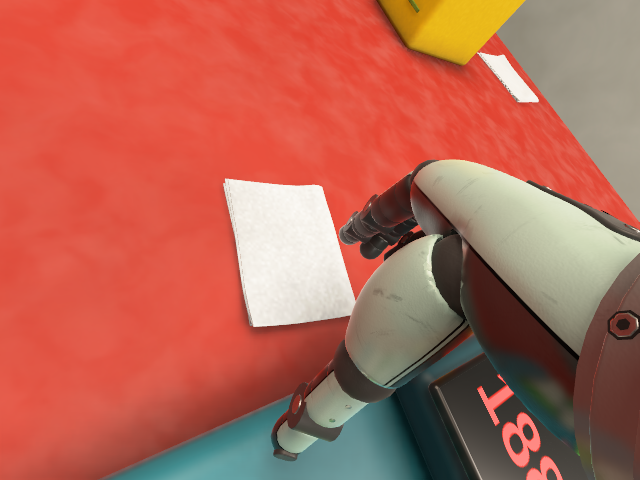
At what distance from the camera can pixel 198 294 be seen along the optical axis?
0.729 ft

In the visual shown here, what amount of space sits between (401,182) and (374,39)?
50.3cm

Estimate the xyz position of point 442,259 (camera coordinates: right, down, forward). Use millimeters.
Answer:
(30, 5, 86)

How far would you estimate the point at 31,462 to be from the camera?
0.152m

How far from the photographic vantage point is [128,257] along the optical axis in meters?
0.212

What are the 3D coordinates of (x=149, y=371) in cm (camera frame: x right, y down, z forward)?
(-9.3, 7.2, 18.9)

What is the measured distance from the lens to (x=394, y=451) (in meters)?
0.188

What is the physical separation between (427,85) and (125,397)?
0.582 m

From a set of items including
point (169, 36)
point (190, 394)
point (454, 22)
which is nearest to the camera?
point (190, 394)

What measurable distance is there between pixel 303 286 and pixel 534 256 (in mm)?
206

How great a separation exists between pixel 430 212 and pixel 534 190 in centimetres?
2.8

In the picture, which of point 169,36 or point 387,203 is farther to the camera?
point 169,36

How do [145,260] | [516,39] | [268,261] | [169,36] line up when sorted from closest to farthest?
[145,260] → [268,261] → [169,36] → [516,39]

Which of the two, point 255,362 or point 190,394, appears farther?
point 255,362

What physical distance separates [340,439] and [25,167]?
23.9 centimetres

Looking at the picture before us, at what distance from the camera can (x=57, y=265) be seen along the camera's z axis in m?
0.192

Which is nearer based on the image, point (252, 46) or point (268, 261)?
point (268, 261)

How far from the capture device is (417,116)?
496 millimetres

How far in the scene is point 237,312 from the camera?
22.9cm

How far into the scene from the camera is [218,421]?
194 mm

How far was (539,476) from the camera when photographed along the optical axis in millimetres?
182

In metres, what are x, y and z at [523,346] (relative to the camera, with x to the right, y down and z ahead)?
(0.035, 0.019, 0.060)
